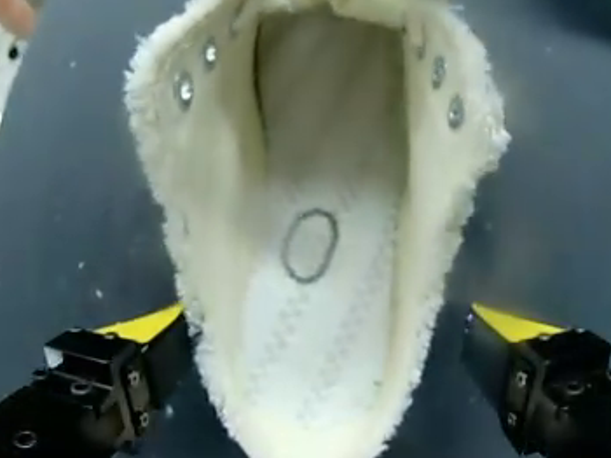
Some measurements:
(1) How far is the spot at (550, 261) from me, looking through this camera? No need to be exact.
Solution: Somewhere near 17 cm.
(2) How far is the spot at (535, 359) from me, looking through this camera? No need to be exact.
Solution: Somewhere near 7 cm.
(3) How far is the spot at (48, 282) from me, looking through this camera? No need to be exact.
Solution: Somewhere near 16 cm.
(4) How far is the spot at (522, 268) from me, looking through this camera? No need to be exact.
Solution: Somewhere near 17 cm.
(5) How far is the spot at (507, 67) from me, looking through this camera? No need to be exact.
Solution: Somewhere near 20 cm.
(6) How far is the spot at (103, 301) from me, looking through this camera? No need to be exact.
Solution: Somewhere near 16 cm.
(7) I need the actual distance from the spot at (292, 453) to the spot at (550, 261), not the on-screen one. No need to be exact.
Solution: ~16 cm
